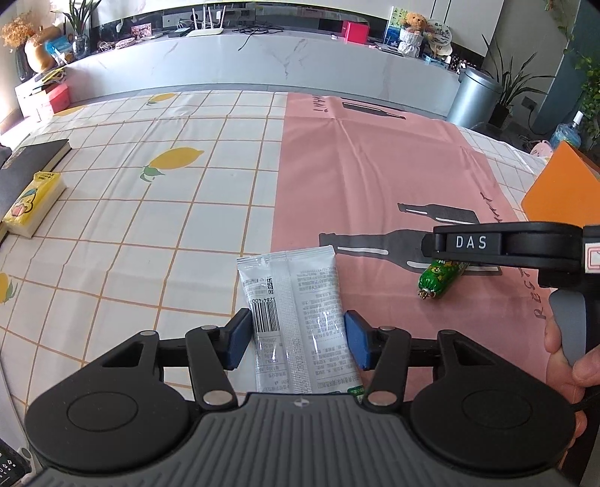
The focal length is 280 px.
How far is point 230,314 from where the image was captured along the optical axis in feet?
0.56

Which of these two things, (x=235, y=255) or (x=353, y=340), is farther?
(x=235, y=255)

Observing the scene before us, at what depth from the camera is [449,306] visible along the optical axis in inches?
7.45

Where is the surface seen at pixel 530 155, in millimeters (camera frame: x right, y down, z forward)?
(493, -205, 425)

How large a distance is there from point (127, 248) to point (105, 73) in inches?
71.44

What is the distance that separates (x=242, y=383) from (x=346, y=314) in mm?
70

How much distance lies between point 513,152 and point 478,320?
427mm

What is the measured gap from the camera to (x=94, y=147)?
0.863ft

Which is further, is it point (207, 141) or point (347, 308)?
point (207, 141)

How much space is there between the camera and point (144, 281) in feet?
0.57

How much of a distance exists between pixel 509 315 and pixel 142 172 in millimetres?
369

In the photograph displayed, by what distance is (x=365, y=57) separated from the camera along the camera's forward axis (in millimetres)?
1239

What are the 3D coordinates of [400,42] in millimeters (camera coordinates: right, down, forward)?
(599, -1263, 1268)

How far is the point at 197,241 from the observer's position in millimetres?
200

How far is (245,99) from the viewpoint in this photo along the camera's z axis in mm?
351

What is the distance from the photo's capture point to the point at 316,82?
4.513 feet

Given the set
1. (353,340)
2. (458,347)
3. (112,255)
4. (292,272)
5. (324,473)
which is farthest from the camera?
(112,255)

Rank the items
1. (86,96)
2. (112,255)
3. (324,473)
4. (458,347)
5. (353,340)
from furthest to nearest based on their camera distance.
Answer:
(86,96) > (112,255) > (353,340) > (458,347) > (324,473)

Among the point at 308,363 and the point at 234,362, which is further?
the point at 308,363

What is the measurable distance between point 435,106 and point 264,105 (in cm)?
157.9

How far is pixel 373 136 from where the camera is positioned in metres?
0.32

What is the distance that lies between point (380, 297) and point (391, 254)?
0.135 feet

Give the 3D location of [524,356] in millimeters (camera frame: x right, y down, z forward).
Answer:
(187, 88, 166)
